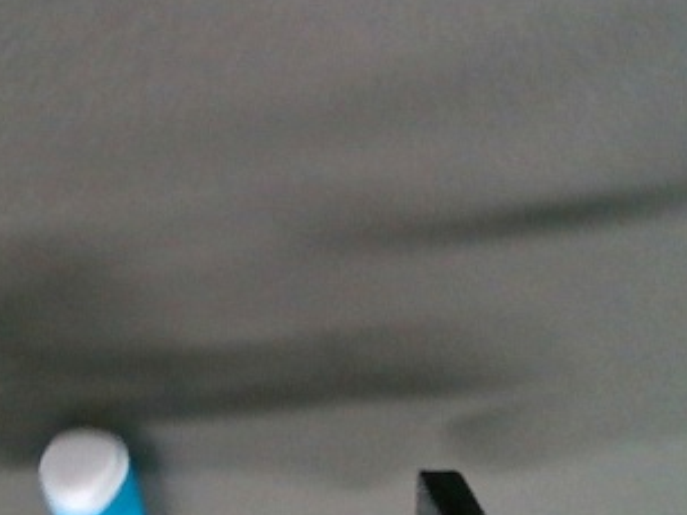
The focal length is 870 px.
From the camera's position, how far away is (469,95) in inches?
3.95

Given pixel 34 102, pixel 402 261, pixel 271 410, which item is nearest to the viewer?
pixel 34 102

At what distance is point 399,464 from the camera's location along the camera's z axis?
163mm

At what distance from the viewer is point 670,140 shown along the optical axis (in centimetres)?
10.9

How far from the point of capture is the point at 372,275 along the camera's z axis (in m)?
0.123

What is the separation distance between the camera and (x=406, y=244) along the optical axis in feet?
0.389

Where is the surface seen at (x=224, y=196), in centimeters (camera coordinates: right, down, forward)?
(-1.5, -0.8, 10.8)

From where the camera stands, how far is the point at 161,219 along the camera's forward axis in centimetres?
11.1

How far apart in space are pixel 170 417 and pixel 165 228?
0.046 meters

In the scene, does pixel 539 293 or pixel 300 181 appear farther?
pixel 539 293

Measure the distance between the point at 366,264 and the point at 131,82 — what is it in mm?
43

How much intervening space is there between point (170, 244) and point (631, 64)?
0.195 feet

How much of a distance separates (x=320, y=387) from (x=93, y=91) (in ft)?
0.221

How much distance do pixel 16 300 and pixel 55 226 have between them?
0.017m

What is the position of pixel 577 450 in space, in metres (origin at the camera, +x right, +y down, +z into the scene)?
(0.040, 0.034, 0.163)

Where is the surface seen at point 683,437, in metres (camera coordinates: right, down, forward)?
(0.057, 0.031, 0.162)

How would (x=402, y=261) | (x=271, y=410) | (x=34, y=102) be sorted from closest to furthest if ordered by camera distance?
(x=34, y=102), (x=402, y=261), (x=271, y=410)

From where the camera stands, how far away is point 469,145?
0.106m

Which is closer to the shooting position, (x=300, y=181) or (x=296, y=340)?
(x=300, y=181)

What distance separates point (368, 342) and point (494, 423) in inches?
1.31

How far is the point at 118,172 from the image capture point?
104 millimetres

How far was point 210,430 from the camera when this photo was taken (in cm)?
15.0

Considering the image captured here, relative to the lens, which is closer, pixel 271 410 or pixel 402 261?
pixel 402 261
